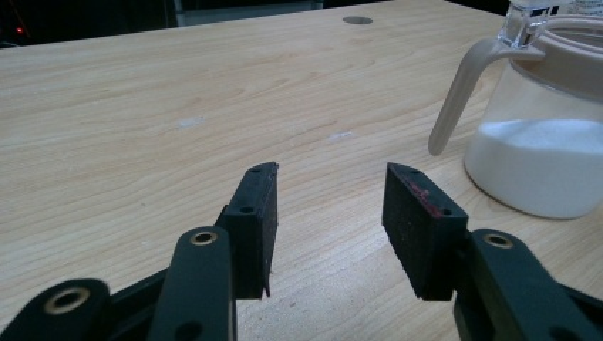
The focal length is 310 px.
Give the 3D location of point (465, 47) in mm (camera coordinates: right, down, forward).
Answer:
(219, -165, 409)

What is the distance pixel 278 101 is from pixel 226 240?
0.766 feet

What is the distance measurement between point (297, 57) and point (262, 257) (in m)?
0.34

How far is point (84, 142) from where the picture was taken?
9.22 inches

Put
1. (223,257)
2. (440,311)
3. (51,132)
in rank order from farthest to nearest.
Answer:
1. (51,132)
2. (440,311)
3. (223,257)

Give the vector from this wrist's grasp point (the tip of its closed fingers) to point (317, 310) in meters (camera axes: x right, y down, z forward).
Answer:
(-0.002, 0.056, 0.027)

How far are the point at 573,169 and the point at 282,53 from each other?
0.31 meters

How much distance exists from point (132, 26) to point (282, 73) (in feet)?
4.52

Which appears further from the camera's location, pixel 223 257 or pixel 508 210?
pixel 508 210

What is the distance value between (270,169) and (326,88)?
228mm

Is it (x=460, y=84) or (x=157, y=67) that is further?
(x=157, y=67)

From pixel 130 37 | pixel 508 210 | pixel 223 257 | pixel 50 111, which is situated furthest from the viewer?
pixel 130 37

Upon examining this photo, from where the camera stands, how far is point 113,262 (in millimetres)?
157

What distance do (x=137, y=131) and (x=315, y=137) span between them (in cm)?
14.3

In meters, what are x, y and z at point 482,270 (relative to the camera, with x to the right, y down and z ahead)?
(0.036, 0.020, 0.061)

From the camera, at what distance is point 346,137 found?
0.806ft

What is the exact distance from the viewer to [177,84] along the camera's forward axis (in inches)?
12.27

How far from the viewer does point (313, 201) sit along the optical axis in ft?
0.63

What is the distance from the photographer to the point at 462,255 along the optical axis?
2.79 inches

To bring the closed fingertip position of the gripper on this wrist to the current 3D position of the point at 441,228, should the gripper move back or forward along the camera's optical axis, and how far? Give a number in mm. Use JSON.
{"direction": "back", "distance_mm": 42}

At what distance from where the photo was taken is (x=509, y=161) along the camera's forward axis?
0.18 meters

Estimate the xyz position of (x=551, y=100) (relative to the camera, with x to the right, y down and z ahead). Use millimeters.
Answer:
(122, -35, 149)

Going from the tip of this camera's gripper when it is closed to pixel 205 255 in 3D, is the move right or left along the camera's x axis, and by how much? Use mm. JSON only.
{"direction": "left", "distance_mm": 30}

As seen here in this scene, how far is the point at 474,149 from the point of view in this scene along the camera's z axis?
8.03 inches

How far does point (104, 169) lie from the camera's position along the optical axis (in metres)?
0.21

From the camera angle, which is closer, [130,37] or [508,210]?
[508,210]

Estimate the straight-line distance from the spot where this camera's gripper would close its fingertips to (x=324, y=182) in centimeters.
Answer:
9.2
